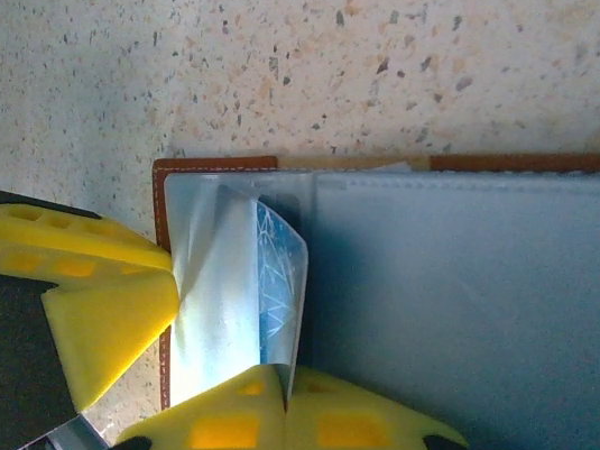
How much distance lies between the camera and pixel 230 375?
0.395ft

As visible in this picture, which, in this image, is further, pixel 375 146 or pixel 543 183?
pixel 375 146

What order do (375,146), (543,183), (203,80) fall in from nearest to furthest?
(543,183) < (375,146) < (203,80)

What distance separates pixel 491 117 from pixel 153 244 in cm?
10.8

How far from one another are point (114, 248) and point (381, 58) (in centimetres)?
9.6

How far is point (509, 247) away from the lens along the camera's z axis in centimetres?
6.7

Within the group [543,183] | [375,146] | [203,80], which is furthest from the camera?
[203,80]

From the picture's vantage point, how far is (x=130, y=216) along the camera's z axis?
0.165 meters

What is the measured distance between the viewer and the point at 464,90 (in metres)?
0.078

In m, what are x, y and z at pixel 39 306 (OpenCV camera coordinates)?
(-0.059, 0.019, 0.097)

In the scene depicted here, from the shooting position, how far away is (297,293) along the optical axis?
0.085 m

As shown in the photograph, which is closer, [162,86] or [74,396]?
[74,396]

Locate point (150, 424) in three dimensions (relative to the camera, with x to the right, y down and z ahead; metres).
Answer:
(-0.023, 0.030, 0.066)

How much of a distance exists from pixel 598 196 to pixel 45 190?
9.43 inches

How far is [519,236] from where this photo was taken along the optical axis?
6.6 cm

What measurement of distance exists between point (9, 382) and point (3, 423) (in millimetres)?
12

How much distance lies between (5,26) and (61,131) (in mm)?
89

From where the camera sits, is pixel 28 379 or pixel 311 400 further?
pixel 28 379

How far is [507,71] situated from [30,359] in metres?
0.116

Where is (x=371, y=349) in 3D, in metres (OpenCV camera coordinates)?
(0.014, 0.024, 0.086)

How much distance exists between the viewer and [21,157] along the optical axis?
24.2cm

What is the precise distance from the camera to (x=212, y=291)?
122mm

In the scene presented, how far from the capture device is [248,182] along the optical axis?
0.108 m
